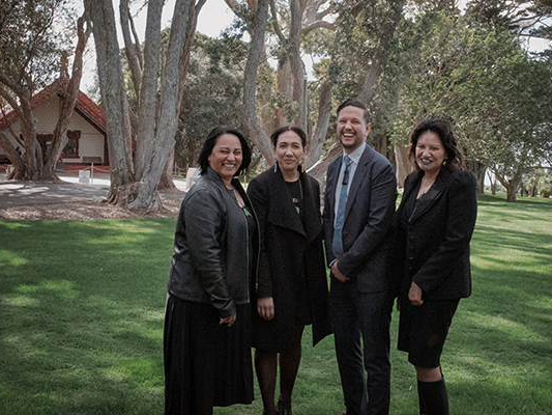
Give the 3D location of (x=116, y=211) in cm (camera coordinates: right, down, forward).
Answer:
(-447, 10, 1385)

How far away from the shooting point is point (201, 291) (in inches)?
113

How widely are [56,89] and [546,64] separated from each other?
27.3 meters

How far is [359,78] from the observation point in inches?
750

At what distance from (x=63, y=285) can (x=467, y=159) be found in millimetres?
26061

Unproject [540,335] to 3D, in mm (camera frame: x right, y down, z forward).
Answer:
(2829, 1371, 5402)

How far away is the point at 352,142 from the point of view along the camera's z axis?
11.0 ft

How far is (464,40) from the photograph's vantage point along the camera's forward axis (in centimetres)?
2558

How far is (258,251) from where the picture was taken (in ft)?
10.6

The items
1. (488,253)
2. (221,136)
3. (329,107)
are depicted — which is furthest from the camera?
(329,107)

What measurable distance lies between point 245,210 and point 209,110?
32396 millimetres

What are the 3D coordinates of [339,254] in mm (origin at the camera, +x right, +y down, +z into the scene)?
(422, 315, 3337)

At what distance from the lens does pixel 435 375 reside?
310 centimetres

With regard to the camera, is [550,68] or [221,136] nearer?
[221,136]

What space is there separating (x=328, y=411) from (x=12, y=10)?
890 inches

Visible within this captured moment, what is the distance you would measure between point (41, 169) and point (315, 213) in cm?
2508

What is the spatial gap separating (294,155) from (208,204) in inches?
32.1

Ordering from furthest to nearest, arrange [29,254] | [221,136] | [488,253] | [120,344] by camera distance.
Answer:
[488,253] > [29,254] > [120,344] > [221,136]

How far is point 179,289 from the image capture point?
290 cm

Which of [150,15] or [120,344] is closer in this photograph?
[120,344]

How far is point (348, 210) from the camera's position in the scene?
3.28m

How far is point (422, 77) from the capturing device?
26884mm

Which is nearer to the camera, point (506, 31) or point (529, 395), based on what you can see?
point (529, 395)
